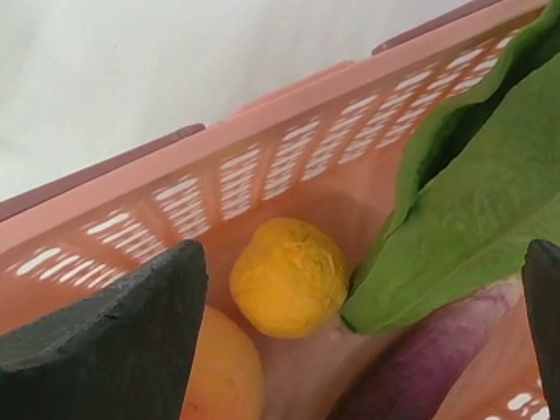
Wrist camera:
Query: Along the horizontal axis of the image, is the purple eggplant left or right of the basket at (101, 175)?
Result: right
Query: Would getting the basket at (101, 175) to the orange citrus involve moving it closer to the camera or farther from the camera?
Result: farther
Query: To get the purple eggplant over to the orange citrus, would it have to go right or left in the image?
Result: left
